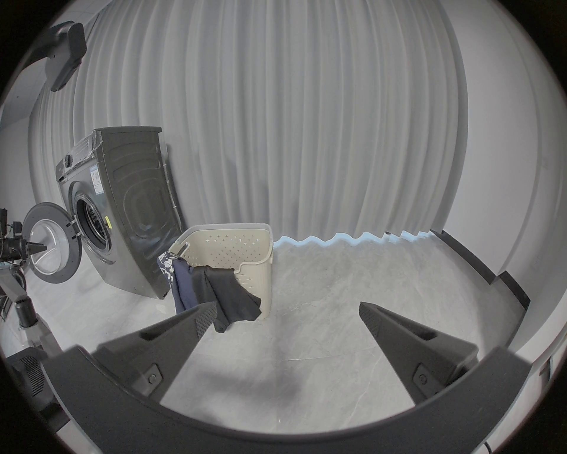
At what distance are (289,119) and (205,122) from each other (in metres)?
0.475

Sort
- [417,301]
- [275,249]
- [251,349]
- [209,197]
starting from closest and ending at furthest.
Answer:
[251,349], [417,301], [209,197], [275,249]

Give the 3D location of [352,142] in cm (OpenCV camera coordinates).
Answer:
(38.6, -48.0, 77.2)

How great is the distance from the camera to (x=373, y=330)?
80 mm

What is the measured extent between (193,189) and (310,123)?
33.29 inches

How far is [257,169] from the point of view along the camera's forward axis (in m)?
0.880

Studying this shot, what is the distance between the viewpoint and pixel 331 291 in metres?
0.736

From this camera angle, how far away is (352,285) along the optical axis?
2.508ft

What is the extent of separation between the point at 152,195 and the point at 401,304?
4.465 feet

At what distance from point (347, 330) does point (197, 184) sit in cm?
118.9

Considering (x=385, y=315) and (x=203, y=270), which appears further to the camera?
(x=203, y=270)

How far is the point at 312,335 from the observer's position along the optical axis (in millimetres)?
540

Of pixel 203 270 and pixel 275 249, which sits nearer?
pixel 203 270

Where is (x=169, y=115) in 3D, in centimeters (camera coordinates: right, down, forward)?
(-68.6, -66.1, 65.5)

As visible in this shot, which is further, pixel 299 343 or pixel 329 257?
pixel 329 257

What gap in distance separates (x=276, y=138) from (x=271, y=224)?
525 mm

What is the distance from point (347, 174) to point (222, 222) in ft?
2.932

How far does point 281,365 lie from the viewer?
1.433 feet

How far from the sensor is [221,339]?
0.513 metres

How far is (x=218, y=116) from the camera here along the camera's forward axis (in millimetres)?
743

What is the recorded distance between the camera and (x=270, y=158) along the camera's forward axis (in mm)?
808

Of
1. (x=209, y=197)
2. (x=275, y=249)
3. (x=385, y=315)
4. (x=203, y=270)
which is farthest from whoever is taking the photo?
(x=275, y=249)

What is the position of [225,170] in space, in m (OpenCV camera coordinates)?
(-0.374, -0.351, 0.897)
